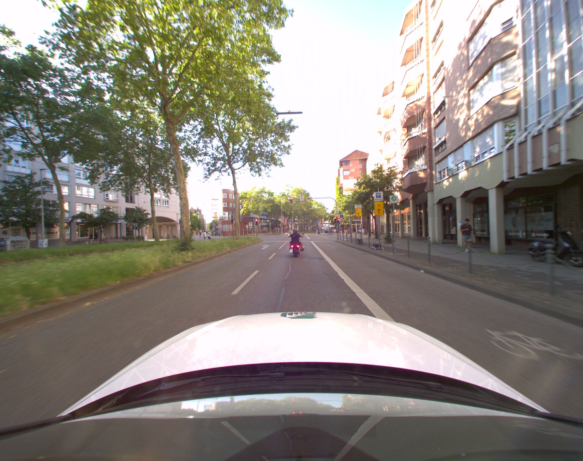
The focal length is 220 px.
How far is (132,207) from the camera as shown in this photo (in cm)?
4310

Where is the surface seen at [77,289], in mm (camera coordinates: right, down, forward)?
(-4872, 1324, 4872)

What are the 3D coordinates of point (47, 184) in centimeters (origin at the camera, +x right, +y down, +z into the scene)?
(-2928, -525, 2576)

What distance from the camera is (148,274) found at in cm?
705

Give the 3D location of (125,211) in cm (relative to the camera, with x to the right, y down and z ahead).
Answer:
(-3060, -322, 3934)

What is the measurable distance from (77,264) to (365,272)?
31.2 ft

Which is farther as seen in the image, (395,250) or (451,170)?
(451,170)

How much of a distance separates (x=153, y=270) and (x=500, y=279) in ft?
33.7

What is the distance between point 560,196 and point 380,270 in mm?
9455

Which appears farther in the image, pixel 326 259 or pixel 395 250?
pixel 395 250

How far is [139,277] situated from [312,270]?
5.62 metres

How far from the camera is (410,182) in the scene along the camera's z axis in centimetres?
1916

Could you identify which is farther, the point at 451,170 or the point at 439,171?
the point at 439,171

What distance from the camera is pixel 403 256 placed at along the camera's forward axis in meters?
10.6

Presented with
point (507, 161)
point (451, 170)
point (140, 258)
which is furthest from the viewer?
point (451, 170)

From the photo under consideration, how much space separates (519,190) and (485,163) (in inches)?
126

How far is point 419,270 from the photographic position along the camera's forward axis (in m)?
7.87

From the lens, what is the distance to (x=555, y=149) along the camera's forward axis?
7341 millimetres

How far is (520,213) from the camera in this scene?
1289cm

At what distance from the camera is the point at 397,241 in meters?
20.4

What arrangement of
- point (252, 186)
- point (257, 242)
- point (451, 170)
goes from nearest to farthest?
point (451, 170) < point (257, 242) < point (252, 186)

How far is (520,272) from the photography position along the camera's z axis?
6.34m

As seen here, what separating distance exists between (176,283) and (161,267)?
2.04m
